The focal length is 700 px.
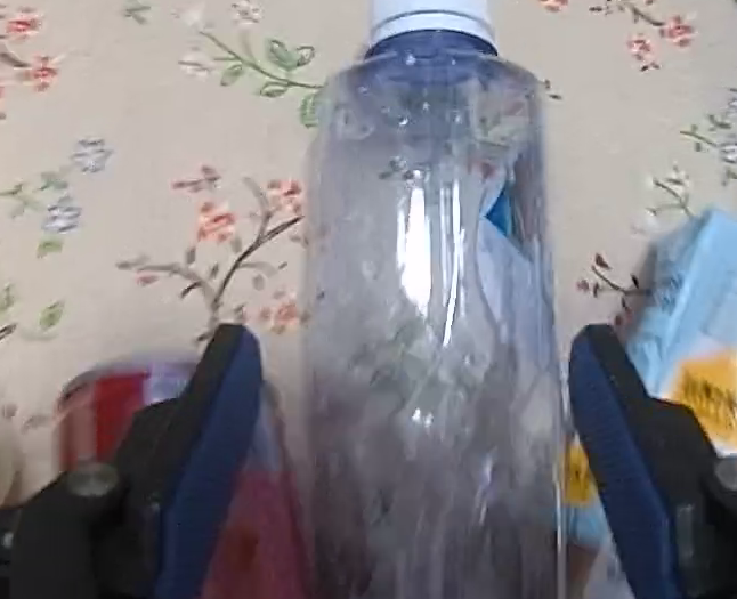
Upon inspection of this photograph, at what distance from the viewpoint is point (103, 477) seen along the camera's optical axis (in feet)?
0.275

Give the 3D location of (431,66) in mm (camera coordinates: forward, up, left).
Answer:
(140, 48, -13)

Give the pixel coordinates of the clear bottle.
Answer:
(432, 363)

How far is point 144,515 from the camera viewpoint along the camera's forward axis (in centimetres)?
8.0

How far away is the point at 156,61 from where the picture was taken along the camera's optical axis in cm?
18.2

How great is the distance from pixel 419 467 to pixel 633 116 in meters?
0.129

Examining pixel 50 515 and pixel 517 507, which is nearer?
pixel 50 515

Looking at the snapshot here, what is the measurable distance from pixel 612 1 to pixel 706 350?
0.384 ft

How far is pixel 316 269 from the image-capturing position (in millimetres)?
148

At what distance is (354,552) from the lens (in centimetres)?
13.0

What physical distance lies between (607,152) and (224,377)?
0.137 m

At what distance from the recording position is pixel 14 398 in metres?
0.169

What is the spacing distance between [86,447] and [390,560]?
61 millimetres

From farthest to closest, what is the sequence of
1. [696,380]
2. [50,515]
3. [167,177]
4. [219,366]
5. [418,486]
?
[167,177]
[696,380]
[418,486]
[219,366]
[50,515]

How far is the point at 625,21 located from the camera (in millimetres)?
200

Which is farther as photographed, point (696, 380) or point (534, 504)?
point (696, 380)

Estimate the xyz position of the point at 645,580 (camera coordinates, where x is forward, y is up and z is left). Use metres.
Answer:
(0.078, -0.036, -0.033)

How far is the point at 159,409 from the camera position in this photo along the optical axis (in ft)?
0.326
